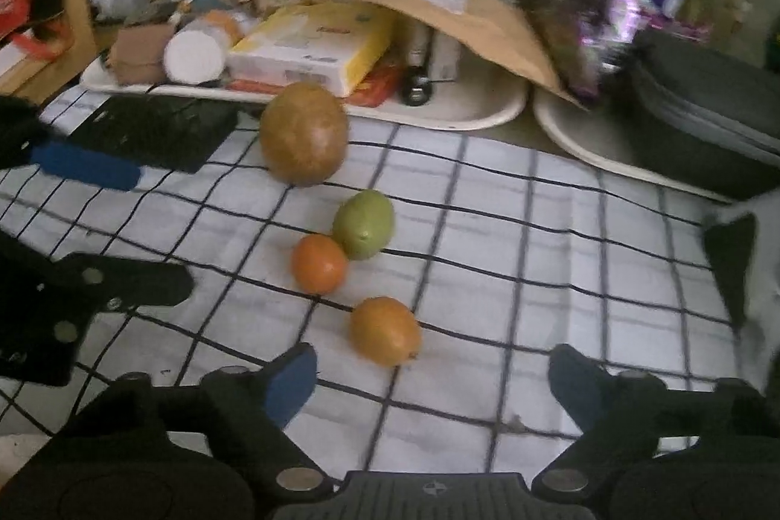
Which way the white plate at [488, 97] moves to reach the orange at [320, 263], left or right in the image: left.
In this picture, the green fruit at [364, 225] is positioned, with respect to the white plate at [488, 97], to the left.
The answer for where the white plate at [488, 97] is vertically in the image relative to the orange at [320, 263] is up.
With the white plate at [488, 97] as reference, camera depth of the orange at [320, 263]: closer.
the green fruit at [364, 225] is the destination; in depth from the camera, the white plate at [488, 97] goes closer
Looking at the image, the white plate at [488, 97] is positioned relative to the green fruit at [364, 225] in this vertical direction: up.
